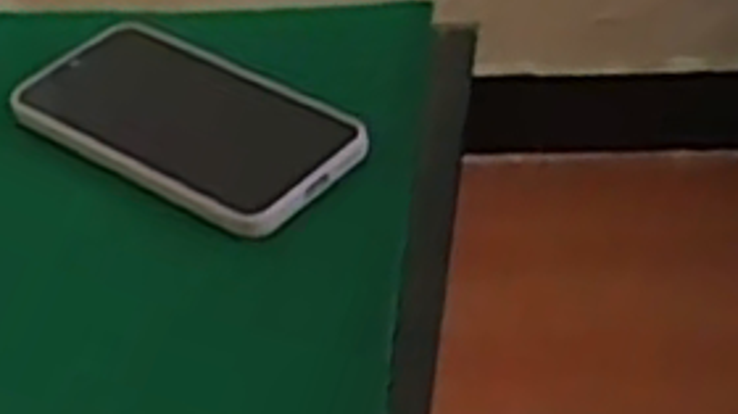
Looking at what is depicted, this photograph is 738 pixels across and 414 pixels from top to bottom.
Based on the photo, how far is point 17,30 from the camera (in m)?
0.772

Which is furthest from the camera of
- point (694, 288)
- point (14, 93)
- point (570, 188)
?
point (570, 188)

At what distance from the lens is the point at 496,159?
1767mm

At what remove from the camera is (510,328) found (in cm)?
154.5

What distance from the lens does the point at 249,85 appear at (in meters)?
0.712

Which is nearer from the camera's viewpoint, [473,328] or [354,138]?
[354,138]

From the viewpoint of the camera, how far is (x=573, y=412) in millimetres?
1537

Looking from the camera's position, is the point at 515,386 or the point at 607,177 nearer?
the point at 515,386

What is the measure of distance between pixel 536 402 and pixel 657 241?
0.199m

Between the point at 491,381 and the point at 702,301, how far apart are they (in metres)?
0.223

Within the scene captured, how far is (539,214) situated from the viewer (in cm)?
163.4

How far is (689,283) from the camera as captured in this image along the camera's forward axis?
4.915ft

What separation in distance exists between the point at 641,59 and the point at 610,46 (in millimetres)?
40

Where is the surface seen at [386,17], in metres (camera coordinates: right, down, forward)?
(0.008, -0.089, 0.733)

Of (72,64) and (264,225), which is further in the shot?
(72,64)

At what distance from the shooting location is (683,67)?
170.8cm

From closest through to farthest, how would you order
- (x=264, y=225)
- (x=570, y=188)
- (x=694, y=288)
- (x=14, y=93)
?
1. (x=264, y=225)
2. (x=14, y=93)
3. (x=694, y=288)
4. (x=570, y=188)

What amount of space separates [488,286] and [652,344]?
0.577ft

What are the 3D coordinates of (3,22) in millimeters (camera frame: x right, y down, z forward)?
(-177, -90, 779)

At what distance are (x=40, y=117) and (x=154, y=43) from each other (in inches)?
2.49

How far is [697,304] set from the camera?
4.917 ft

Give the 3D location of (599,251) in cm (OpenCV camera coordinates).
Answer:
(22.9, 4.5, 153.6)

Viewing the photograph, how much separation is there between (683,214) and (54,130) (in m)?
0.957
